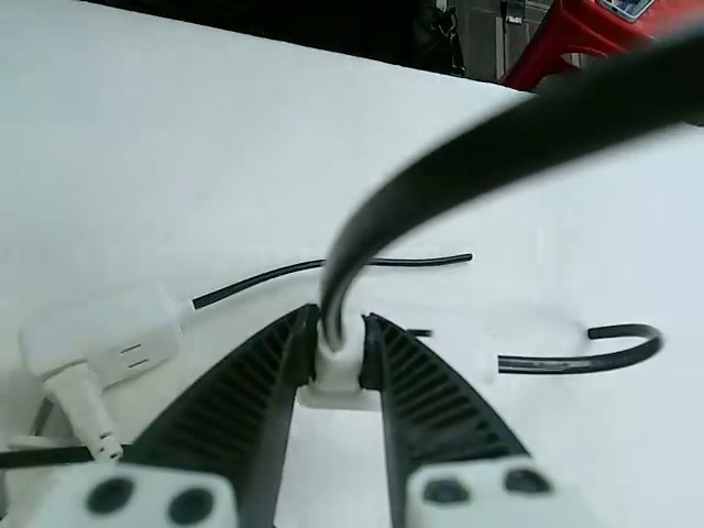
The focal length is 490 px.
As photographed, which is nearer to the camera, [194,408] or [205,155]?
[194,408]

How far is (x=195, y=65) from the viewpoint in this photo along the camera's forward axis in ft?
0.931

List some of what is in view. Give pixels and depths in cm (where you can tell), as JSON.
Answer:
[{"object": "thick black cord", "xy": [496, 143]}, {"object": "white slotted outlet socket", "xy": [103, 336], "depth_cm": 18.4}, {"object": "white table", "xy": [166, 143], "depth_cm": 25.5}]

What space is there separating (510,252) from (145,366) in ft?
0.587

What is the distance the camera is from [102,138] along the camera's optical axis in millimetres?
250

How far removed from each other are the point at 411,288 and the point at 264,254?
7.2 centimetres

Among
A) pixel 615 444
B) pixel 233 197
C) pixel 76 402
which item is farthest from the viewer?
pixel 233 197

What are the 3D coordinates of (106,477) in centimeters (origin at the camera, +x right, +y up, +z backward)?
(-3.8, -3.2, -7.4)

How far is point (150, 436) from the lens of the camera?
0.287ft

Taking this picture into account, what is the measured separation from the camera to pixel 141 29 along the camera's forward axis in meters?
0.291

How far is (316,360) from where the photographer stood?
0.410 ft

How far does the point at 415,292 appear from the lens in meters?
0.236

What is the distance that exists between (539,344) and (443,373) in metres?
0.143

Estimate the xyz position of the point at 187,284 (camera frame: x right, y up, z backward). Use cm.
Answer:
(-7.8, -0.9, -22.0)

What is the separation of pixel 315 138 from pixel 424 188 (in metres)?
0.220

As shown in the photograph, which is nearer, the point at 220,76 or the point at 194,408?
the point at 194,408

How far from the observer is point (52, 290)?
0.210m

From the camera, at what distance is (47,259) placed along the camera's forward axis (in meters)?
0.216
